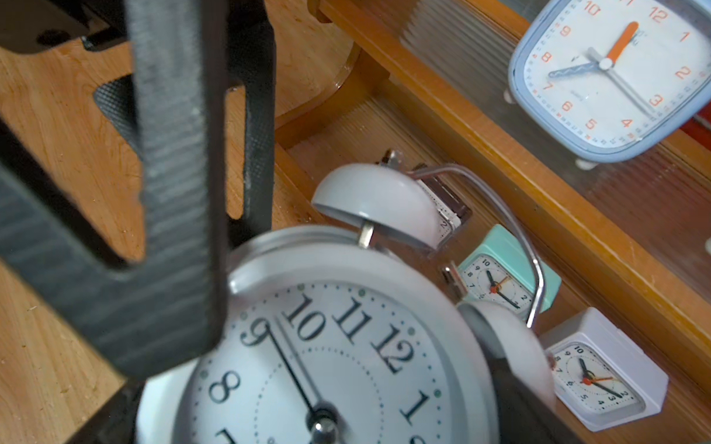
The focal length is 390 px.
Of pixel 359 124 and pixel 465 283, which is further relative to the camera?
pixel 359 124

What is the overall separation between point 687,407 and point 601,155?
0.266m

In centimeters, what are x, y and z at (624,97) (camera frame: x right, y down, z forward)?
(14.8, -6.5, 22.6)

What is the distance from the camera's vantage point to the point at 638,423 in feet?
1.165

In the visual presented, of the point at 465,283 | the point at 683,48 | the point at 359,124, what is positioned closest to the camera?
the point at 683,48

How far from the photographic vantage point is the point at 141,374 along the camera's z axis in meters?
0.063

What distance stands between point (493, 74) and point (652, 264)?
0.467 feet

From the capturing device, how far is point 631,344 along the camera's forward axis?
0.968ft

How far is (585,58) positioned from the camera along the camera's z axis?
23.2cm

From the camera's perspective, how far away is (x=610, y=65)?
0.222 meters

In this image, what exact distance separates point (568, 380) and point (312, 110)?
29.5cm

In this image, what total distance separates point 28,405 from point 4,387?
20mm

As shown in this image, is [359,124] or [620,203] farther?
[359,124]

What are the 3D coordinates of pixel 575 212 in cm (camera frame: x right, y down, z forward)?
(11.9, -0.6, 22.8)

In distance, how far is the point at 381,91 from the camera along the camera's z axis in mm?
456

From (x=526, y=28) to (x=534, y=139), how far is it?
11.4cm

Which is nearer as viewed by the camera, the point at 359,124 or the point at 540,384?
the point at 540,384

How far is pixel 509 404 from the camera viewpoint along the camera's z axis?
0.309 feet

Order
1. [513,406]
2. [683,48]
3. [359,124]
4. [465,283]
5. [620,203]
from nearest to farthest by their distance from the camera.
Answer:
[513,406]
[683,48]
[620,203]
[465,283]
[359,124]

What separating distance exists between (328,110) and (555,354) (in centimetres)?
27.9

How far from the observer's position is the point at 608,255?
0.223 meters

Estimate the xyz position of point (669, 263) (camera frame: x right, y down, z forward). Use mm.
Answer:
(169, 19, 233)

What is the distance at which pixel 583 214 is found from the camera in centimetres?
22.9
